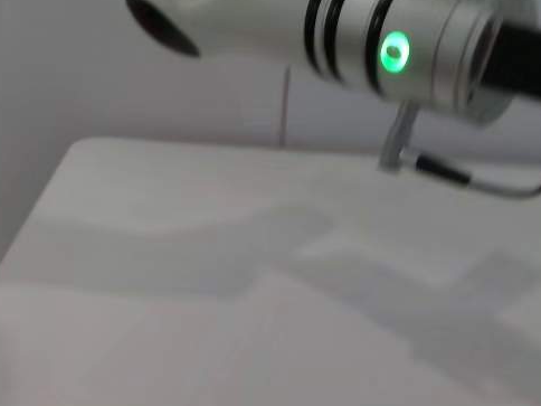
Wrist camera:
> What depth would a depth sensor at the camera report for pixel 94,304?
42.1 cm.
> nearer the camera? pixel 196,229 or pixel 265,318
Pixel 265,318.
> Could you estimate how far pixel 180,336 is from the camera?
40.2 cm.
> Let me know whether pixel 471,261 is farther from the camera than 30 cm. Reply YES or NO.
YES.
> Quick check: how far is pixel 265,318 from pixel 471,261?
17.5 cm.
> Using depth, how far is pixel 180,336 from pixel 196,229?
12.1 cm.
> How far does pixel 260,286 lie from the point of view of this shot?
45.2 cm.
